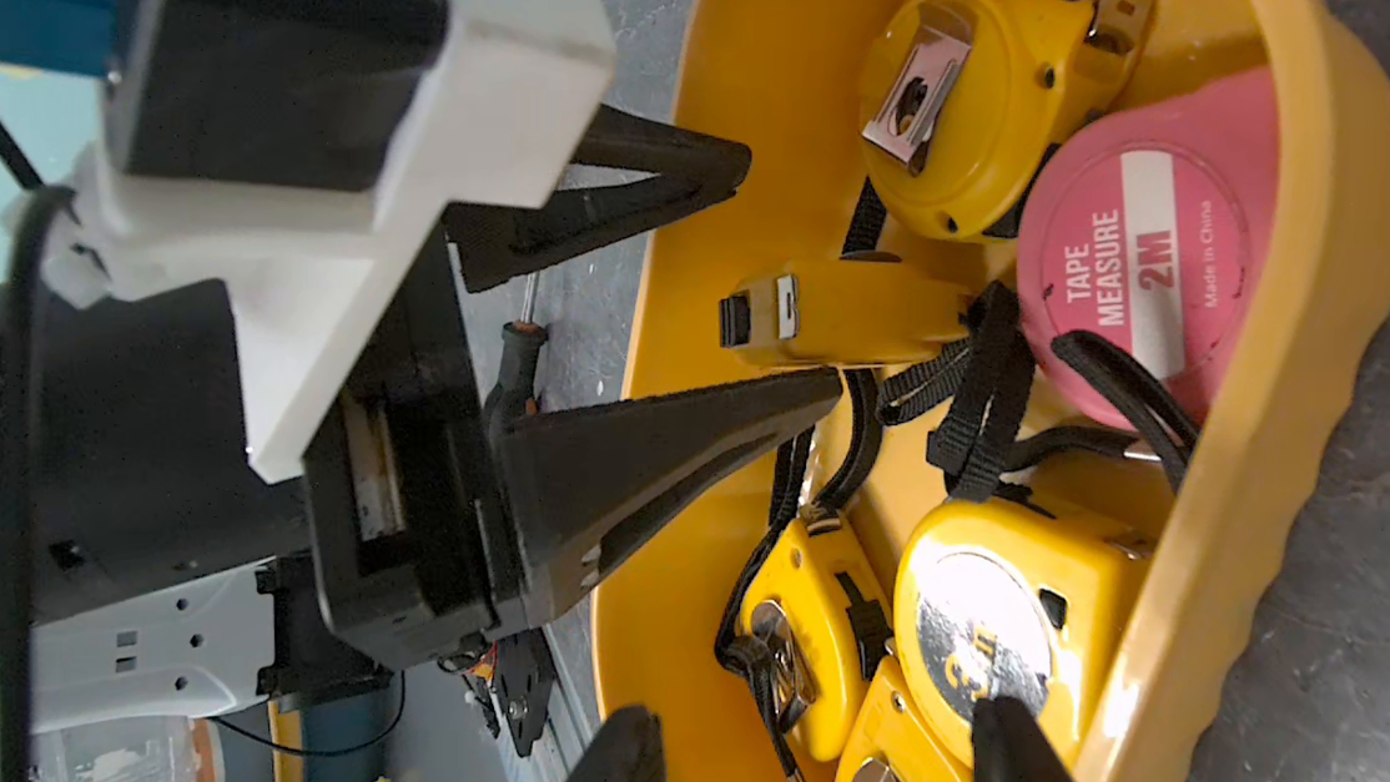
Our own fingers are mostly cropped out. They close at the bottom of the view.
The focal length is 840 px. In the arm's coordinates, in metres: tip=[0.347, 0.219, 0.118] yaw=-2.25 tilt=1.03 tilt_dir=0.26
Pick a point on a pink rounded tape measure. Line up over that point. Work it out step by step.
Pink rounded tape measure: pixel (1147, 222)
Spot straight below the gripper: (1258, 613)
Offset right in the picture ≈ -0.008 m
Offset up in the picture ≈ 0.068 m
Picture right, in the arm's axes = (cos(yaw), sin(yaw)) = (cos(-2.25), sin(-2.25)) = (-0.628, -0.778)
Picture up, in the arm's axes = (-sin(yaw), cos(yaw)) = (0.778, -0.628)
Move = offset right × picture right + offset up × picture up = -0.008 × (-0.628, -0.778) + 0.068 × (0.778, -0.628) = (0.058, -0.036) m
Target = tip + move = (0.347, 0.219) + (0.058, -0.036) = (0.405, 0.183) m
Length of the move = √(0.058² + (-0.036)²) = 0.068 m
Lined up already (within 0.02 m)? 0.068 ≥ 0.02, so no
